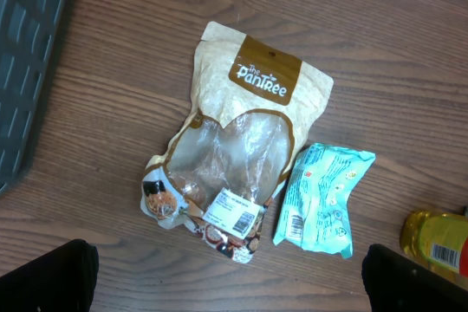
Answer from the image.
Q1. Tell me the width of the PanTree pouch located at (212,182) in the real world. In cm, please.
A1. 11.8 centimeters.

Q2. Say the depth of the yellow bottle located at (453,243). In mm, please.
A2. 267 millimeters.

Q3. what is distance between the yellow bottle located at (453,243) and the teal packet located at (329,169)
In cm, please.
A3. 13.4 centimeters.

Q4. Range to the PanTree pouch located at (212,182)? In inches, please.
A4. 10.9 inches.

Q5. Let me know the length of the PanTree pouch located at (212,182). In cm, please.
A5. 21.2 centimeters.

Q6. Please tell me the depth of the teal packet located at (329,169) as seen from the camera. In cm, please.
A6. 28.8 centimeters.

